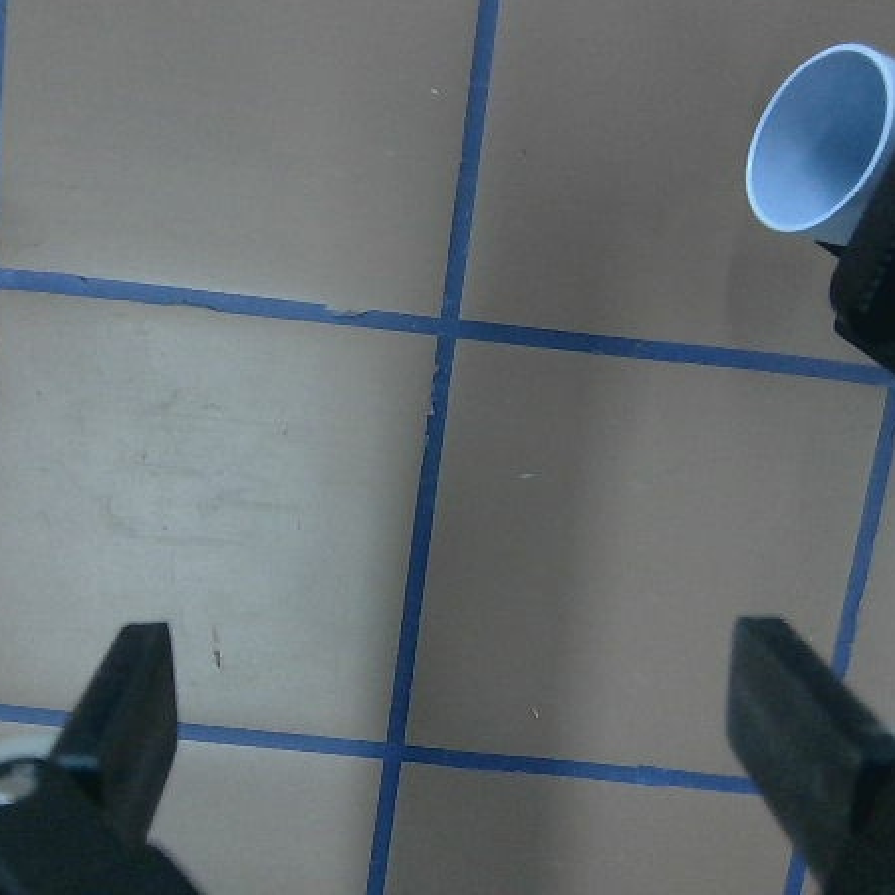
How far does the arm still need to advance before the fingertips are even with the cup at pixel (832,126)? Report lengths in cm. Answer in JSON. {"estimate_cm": 26.1}
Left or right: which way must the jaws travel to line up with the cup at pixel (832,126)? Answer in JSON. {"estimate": "right"}
